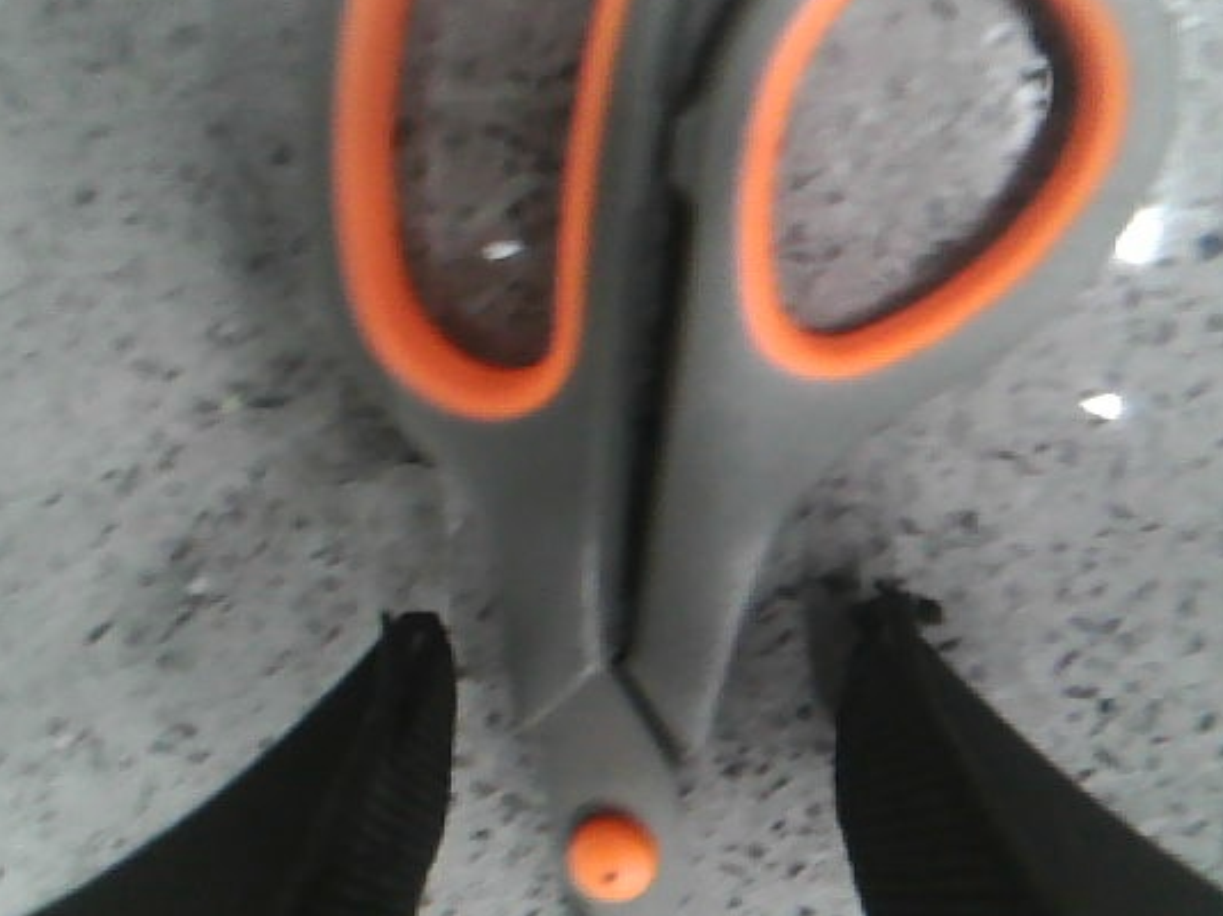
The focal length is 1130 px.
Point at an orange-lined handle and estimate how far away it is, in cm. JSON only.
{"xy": [830, 356], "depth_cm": 11.3}
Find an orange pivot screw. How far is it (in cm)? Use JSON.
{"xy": [612, 857], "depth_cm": 12.9}
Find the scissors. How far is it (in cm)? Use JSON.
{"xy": [628, 527], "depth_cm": 12.1}
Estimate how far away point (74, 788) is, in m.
0.147
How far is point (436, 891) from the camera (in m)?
0.144
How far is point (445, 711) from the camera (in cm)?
10.8
